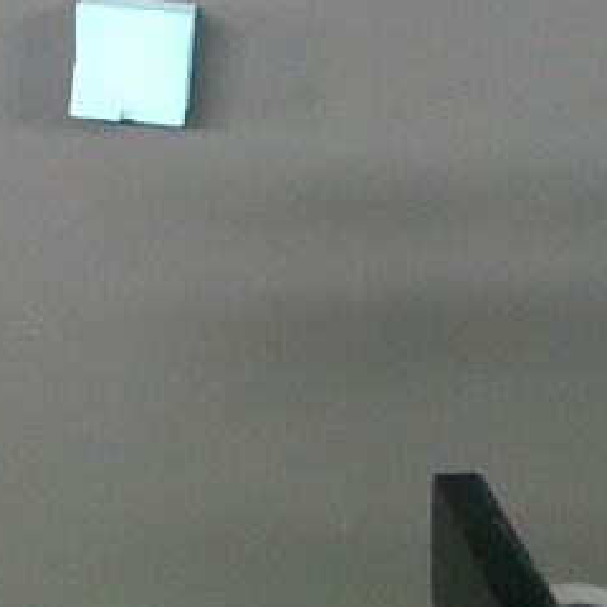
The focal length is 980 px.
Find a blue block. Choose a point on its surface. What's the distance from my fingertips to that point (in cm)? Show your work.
Where the fingertips would meet: at (151, 540), depth ≈ 16.4 cm
Blue block: at (135, 44), depth ≈ 51.8 cm
Forward = object depth - fingertip depth = 51.8 - 16.4 = 35.4 cm
Right of the fingertips ≈ -3.1 cm
Down from the fingertips ≈ -12.9 cm
Distance = √(forward² + right² + down²) = √(35.4² + (-3.1)² + (-12.9)²) = 37.8 cm
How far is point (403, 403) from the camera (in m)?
0.626
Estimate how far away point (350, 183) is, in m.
0.592
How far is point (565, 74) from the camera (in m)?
0.574
